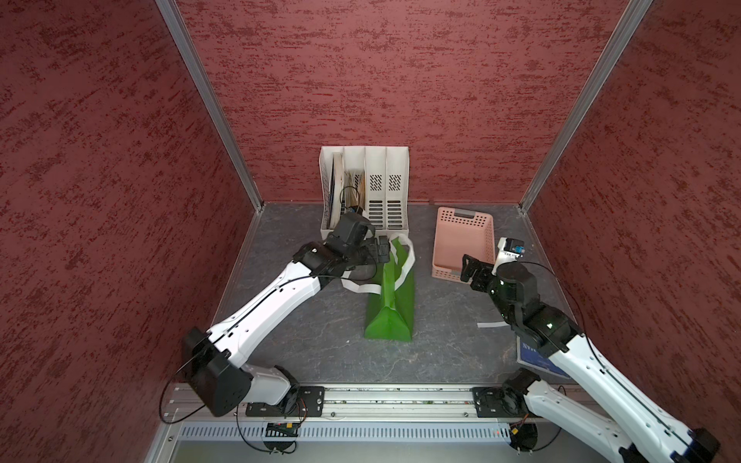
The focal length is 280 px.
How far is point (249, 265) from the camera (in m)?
1.044
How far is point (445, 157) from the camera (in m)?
1.088
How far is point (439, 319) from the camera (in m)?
0.912
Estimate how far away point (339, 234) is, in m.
0.562
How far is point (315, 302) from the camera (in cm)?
93.9
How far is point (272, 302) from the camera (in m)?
0.458
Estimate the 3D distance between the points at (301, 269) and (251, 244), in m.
0.719
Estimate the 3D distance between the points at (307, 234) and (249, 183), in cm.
32.7
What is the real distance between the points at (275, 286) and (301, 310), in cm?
48.2
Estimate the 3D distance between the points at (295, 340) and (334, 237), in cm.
47.0
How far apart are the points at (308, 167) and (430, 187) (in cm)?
51.4
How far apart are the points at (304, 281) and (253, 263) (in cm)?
64.9
